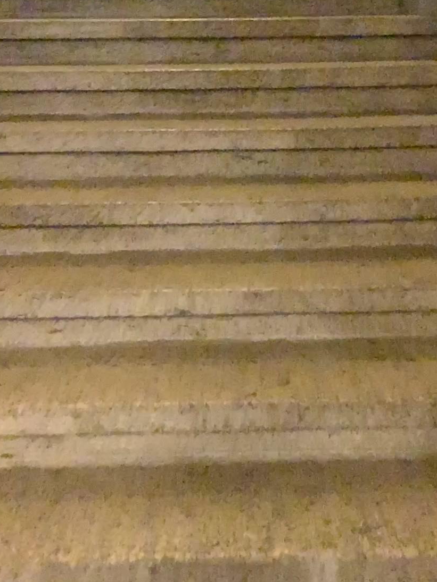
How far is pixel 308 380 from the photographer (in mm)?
1918

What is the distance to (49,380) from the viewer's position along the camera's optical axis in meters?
1.96

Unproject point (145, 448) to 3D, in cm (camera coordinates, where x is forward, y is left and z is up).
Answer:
(184, 16, -34)

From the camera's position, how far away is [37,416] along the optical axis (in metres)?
1.84

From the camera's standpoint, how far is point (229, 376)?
1.96 meters

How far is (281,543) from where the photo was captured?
160 centimetres

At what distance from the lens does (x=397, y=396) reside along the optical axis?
1876 millimetres

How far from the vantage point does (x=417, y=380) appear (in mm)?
1900

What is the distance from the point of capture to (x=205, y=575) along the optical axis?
157 centimetres

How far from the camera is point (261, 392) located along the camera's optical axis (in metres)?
1.89
